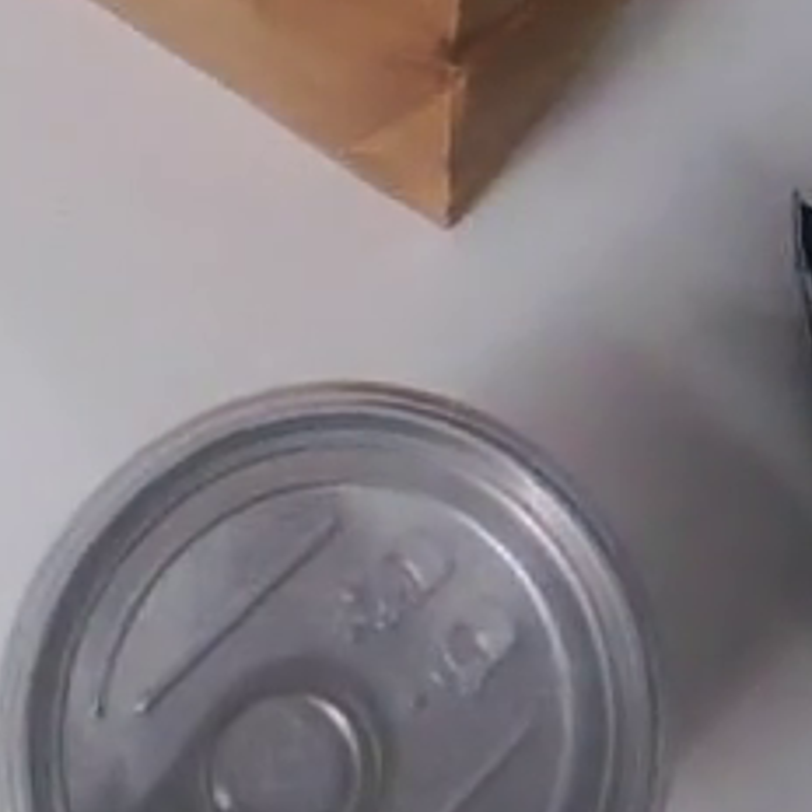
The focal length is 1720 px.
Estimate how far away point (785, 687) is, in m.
0.321
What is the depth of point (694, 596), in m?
0.327
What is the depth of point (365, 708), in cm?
20.1
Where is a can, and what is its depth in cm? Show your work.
Pixel: (334, 726)
Endpoints: (1, 729), (663, 729)
Size in the image = 663 − 1 = 662 px
Physical size ≈ 7.5 cm
Depth = focal length × physical size ÷ size in the image = 1720 × 7.5 ÷ 662 = 19.5 cm
